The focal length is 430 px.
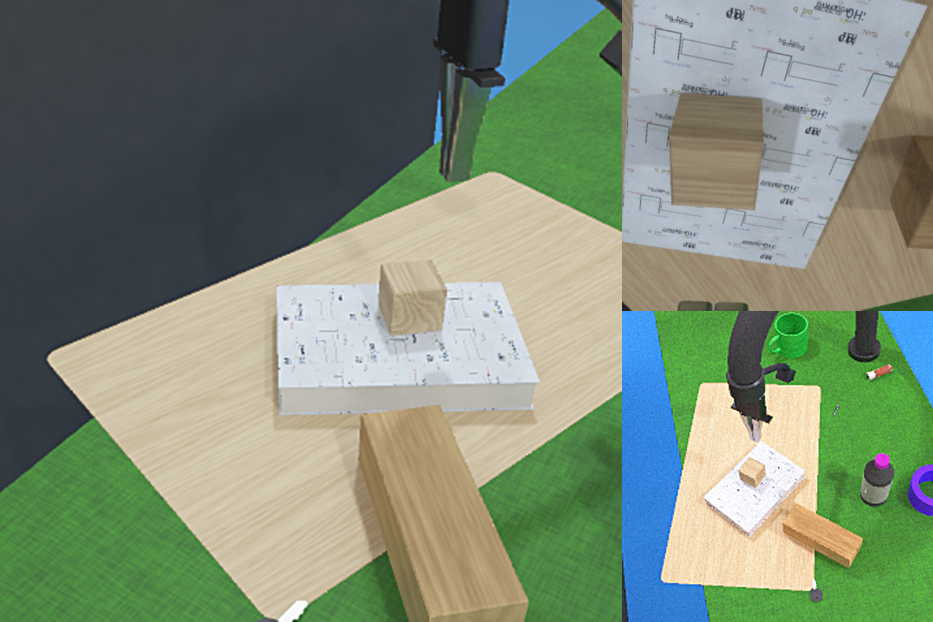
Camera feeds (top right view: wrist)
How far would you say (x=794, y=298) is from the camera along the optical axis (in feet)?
1.283

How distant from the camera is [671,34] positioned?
20.7 cm

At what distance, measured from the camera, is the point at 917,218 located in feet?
0.893

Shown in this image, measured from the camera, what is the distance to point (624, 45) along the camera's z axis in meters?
0.238

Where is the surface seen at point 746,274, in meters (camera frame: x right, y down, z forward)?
(-0.027, 0.103, 0.368)

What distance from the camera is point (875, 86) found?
0.758 feet

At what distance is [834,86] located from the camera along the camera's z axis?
0.754 feet

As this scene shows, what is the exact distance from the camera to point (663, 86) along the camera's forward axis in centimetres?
22.4

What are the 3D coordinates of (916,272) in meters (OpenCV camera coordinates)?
(0.118, 0.100, 0.374)

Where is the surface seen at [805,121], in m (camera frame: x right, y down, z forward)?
(0.016, -0.019, 0.242)

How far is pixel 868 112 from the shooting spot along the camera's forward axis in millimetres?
241

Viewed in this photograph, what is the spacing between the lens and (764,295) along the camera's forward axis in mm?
386
